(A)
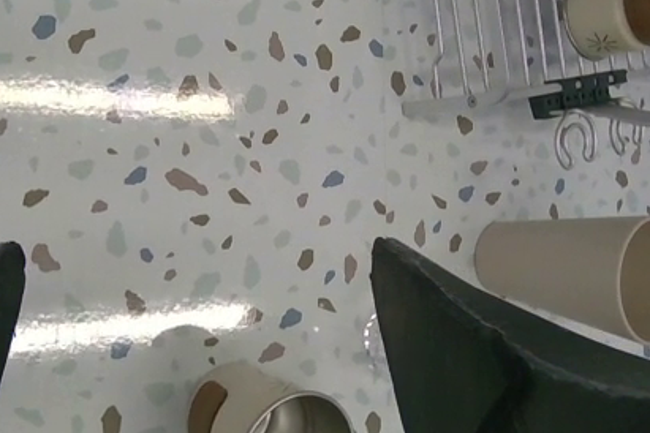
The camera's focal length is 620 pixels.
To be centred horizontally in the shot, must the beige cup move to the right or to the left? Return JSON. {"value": "left"}
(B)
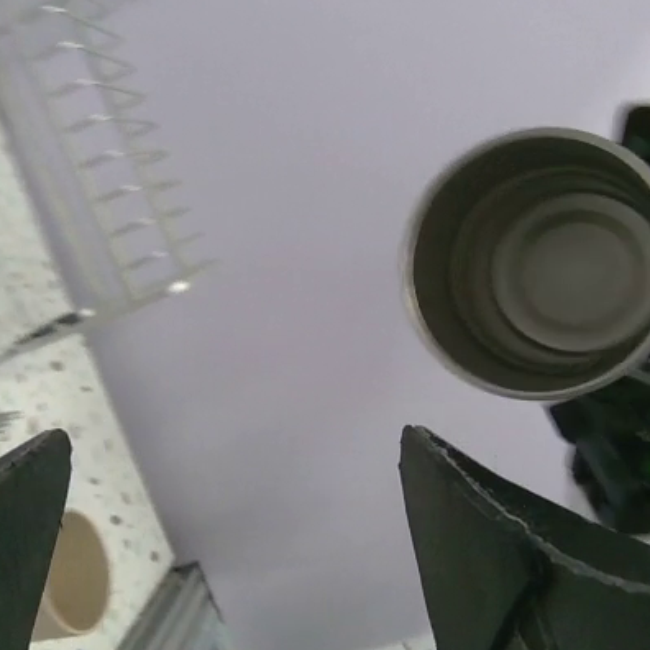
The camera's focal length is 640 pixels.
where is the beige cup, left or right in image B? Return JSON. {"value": "left"}
